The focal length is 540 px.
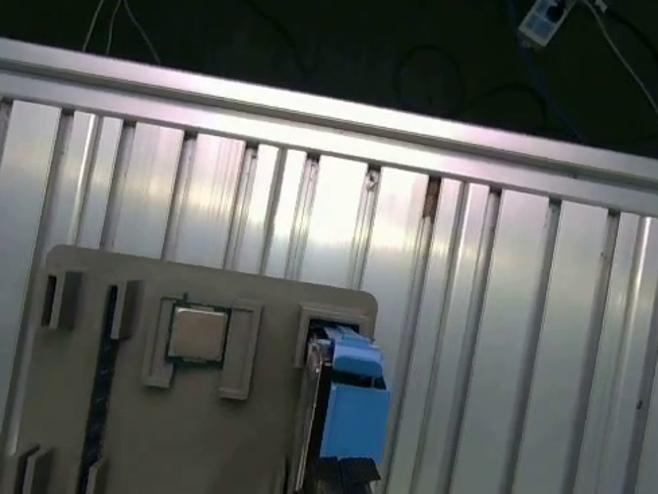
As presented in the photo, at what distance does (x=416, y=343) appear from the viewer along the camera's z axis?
34.2 centimetres

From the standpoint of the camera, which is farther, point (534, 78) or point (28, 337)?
point (534, 78)

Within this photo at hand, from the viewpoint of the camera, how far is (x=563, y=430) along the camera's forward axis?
344 mm

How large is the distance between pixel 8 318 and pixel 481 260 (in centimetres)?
30.6

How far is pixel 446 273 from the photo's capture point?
1.146 ft

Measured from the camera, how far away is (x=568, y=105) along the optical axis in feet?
4.049

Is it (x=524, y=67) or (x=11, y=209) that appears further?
(x=524, y=67)

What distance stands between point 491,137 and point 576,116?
1015 millimetres

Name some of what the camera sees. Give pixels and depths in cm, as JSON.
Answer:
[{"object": "chip", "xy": [198, 335], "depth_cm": 31.5}]

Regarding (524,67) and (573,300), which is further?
(524,67)

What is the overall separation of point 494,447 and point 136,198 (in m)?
0.280

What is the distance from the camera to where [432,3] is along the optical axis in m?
1.224

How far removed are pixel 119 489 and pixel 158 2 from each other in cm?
114.7

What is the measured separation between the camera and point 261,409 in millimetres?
323

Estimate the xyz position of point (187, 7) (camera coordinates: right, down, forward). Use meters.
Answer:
(-0.314, -0.531, 1.195)

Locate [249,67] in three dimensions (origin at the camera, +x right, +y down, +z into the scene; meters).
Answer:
(-0.176, -0.394, 1.193)

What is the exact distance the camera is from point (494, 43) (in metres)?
1.229

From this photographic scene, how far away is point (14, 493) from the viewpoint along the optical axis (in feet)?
0.954
